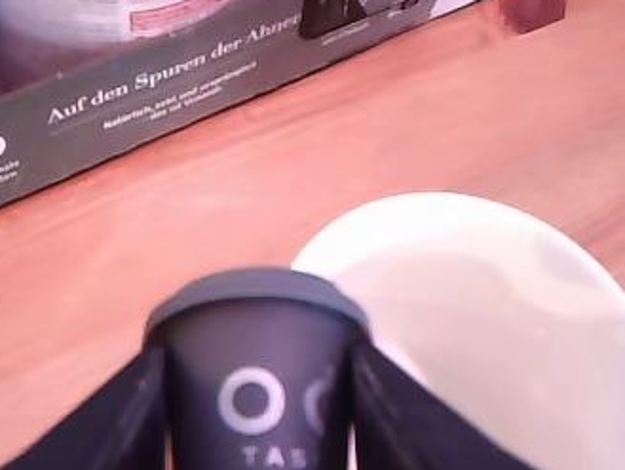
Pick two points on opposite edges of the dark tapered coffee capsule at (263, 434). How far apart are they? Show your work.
Actual size ~ 2.4 cm
Edges: (170, 434), (346, 434)
Apparent size = 346 - 170 = 176 px
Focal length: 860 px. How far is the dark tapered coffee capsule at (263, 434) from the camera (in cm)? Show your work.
Distance from the camera = focal length * actual size / apparent size = 860 * 2.4 / 176 = 11.7 cm
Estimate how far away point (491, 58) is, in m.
0.330
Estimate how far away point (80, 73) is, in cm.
24.8
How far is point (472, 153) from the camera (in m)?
0.306
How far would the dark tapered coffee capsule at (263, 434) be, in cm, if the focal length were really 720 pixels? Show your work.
Distance from the camera = focal length * actual size / apparent size = 720 * 2.4 / 176 = 9.8 cm
